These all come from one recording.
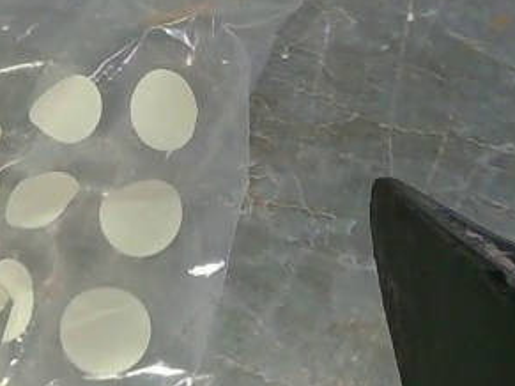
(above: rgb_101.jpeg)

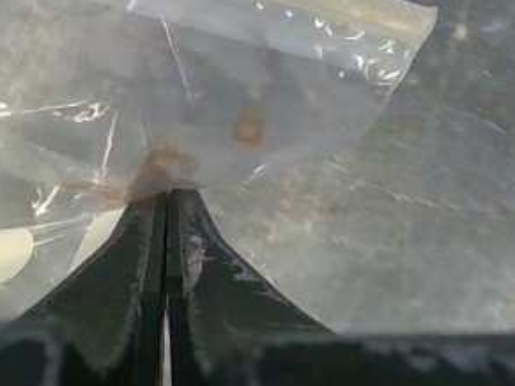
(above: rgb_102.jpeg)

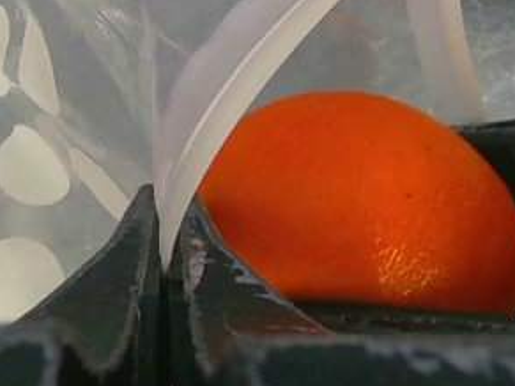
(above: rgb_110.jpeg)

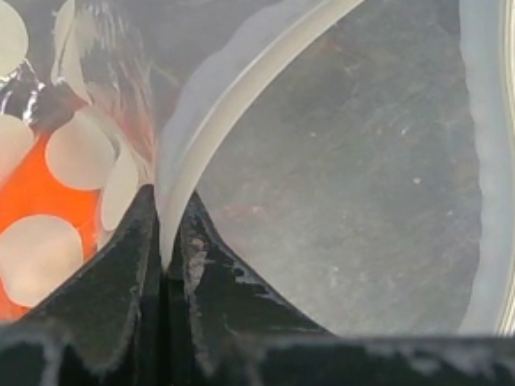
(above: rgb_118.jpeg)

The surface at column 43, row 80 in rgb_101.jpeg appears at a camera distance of 281 millimeters.
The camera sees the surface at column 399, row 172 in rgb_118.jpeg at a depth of 373 millimeters.
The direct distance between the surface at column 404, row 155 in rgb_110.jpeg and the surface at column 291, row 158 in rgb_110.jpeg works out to 23 millimeters.
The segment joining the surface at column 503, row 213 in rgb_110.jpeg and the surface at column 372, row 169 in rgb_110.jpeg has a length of 31 millimeters.
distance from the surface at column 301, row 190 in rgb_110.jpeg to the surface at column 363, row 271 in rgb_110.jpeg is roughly 20 millimeters
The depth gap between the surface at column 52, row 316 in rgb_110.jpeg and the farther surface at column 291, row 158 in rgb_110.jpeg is 64 millimeters.
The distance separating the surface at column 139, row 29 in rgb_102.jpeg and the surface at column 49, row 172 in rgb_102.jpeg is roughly 47 millimeters.
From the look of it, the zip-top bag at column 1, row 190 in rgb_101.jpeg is 284 millimeters from the camera.
